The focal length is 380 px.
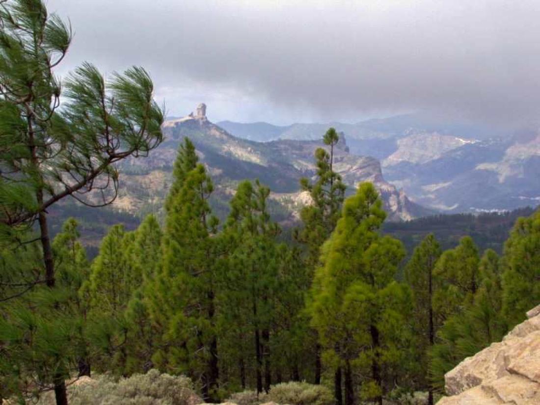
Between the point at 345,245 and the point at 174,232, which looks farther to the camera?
the point at 174,232

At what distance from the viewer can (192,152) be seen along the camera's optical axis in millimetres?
17266

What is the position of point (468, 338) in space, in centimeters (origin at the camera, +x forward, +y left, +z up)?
(1012, -530, -364)

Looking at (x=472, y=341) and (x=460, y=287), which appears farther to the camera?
(x=460, y=287)

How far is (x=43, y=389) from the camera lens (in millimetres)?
5645

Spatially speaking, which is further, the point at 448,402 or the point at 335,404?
the point at 335,404

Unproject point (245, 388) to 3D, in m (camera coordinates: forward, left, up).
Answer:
(25.75, 1.65, -12.61)

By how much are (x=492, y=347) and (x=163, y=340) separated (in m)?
12.2

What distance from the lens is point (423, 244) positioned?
24875 millimetres

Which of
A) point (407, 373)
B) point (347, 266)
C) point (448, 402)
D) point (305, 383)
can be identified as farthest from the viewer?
point (407, 373)

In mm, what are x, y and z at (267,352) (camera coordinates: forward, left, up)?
(21266, 152, -8403)

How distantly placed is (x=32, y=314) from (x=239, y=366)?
25.1 meters

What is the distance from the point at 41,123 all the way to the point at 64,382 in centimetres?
424

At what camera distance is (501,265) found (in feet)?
64.9

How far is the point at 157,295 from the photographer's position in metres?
15.2

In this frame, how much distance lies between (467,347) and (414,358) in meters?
15.4

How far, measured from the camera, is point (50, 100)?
5910mm

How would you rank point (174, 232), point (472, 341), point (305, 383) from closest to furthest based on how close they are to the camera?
point (472, 341)
point (174, 232)
point (305, 383)

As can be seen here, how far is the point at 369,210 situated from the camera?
493 inches

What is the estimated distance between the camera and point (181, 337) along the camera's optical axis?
1480cm

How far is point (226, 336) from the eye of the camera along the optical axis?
1855cm

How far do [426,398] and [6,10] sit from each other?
2517 cm

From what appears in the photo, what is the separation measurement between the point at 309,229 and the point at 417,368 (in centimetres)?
910
